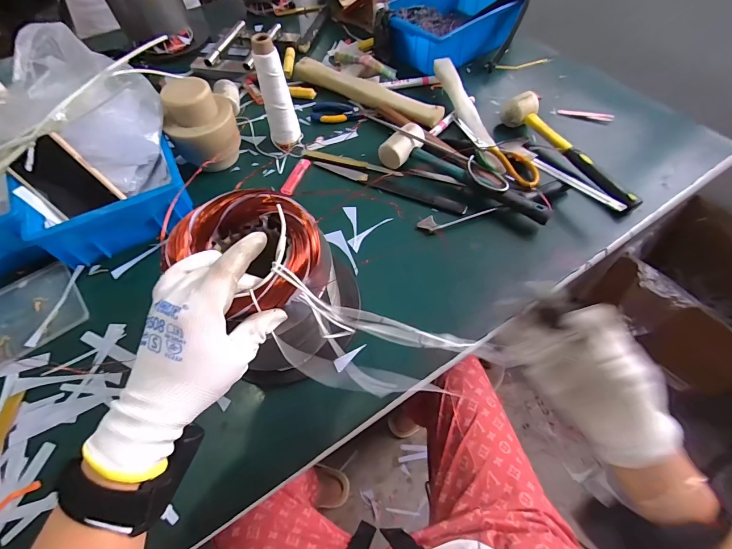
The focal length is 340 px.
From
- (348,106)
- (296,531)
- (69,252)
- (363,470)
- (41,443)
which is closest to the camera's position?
(41,443)

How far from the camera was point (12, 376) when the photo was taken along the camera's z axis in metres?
0.42

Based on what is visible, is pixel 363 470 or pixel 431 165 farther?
pixel 363 470

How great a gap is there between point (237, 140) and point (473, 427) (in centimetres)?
63.9

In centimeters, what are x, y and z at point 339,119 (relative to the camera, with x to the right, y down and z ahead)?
(-5.1, -30.2, 67.0)

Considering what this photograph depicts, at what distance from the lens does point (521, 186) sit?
0.56m

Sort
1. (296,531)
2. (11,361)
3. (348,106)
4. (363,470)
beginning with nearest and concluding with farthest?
(11,361)
(296,531)
(348,106)
(363,470)

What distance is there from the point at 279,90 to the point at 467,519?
0.70 meters

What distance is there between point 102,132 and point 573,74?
2.925ft

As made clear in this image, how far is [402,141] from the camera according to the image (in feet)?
1.87

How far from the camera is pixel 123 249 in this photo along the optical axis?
51.5cm

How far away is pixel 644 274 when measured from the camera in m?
0.85

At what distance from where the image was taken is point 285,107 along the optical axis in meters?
0.59

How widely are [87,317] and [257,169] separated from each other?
1.121ft

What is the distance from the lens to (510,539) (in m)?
0.44

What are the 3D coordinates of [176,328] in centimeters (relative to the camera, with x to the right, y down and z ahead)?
(-12.5, 3.6, 22.8)

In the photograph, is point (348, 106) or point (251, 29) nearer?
point (348, 106)

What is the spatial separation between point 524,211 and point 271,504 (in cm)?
60.7

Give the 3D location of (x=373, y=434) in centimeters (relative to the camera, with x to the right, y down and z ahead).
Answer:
(2.4, 49.4, 106.5)

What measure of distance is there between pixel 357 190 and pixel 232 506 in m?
0.46

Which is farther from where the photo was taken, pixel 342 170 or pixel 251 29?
pixel 251 29

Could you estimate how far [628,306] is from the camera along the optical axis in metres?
0.91

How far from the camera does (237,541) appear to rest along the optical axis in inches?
20.44
